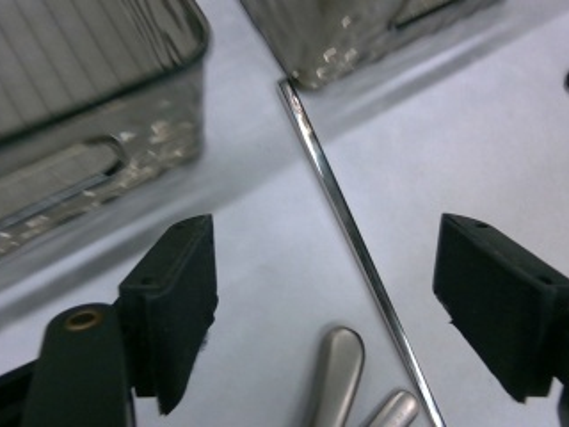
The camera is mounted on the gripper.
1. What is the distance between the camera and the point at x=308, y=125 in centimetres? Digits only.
18.2
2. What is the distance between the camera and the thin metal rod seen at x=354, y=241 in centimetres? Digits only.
17.5
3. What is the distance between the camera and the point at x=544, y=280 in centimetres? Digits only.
6.7
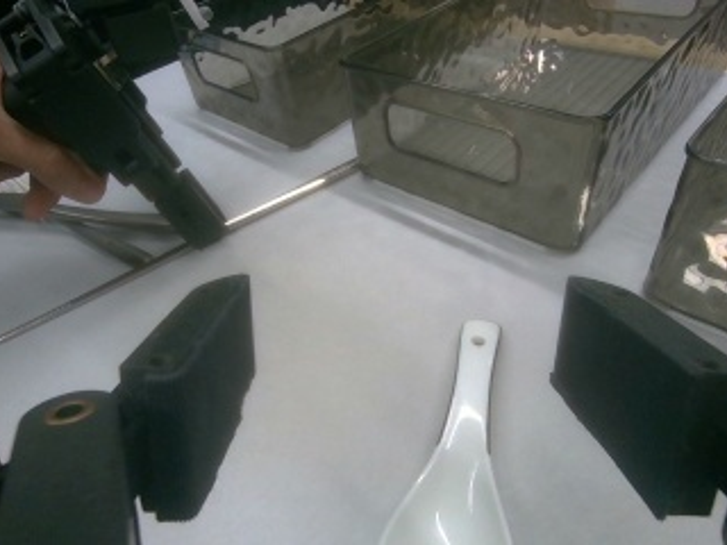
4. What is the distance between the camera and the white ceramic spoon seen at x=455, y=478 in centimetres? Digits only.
17.8
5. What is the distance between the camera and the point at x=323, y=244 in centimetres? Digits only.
28.8
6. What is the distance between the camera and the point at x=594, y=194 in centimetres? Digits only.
23.0
